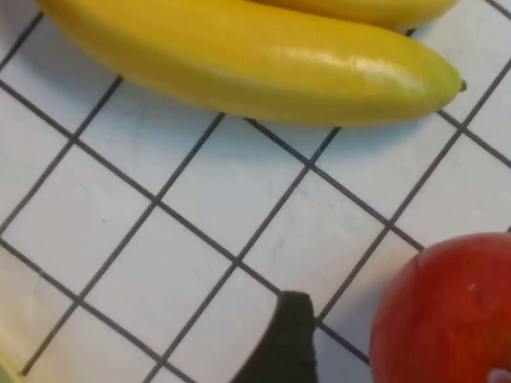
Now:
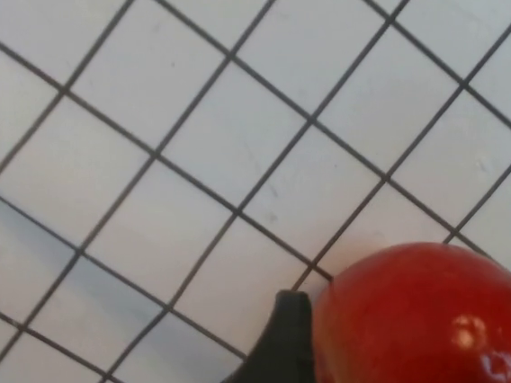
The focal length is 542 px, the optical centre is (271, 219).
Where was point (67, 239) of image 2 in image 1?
out of view
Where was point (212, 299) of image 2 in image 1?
out of view
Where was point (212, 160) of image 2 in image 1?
out of view
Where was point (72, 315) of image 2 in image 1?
out of view
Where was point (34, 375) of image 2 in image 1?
out of view
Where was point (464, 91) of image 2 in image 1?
out of view
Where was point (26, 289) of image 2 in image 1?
out of view
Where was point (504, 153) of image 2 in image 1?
out of view
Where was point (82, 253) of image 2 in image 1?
out of view
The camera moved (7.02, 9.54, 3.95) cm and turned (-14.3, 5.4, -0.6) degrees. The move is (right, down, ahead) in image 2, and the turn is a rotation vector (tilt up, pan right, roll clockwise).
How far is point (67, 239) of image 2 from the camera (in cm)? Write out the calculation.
Same point in image 1: out of view, so can't triangulate
Depth by eye ~ 20.8 cm
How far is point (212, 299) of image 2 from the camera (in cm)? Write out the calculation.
Same point in image 1: out of view, so can't triangulate
Depth by eye ~ 22.0 cm
